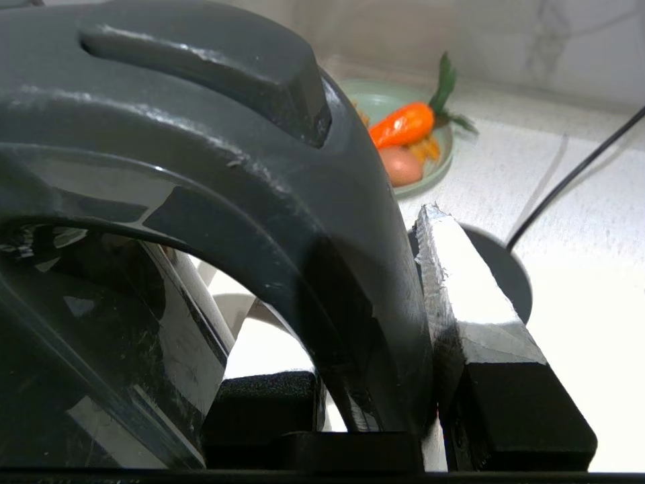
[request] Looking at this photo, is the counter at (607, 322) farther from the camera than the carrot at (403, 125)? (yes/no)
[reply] No.
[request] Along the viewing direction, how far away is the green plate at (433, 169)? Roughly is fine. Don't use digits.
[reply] Four hundred ninety-seven millimetres.
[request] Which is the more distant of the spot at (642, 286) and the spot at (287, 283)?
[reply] The spot at (642, 286).
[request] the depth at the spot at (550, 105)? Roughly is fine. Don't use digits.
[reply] Five hundred fifty-three millimetres.
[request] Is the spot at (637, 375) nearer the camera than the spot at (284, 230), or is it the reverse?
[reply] The spot at (284, 230).
